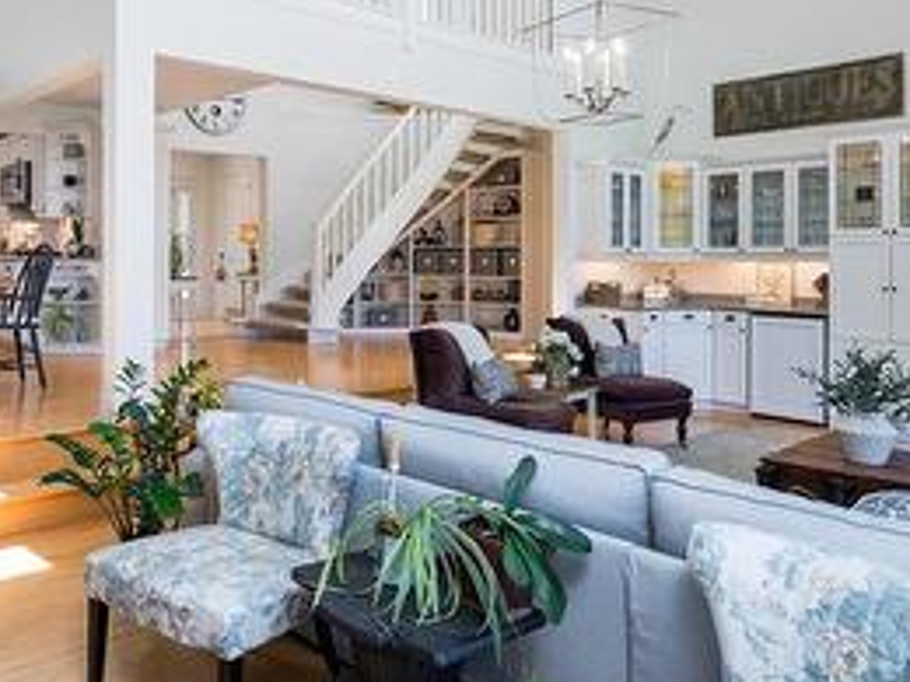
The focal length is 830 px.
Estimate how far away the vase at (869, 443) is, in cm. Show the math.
Opposite edges: (834, 429), (896, 429)
True size: about 24.9 cm
Size in pixels = 896 - 834 = 62 px
Depth = focal length * true size / size in pixels = 830 * 24.9 / 62 = 333.3 cm
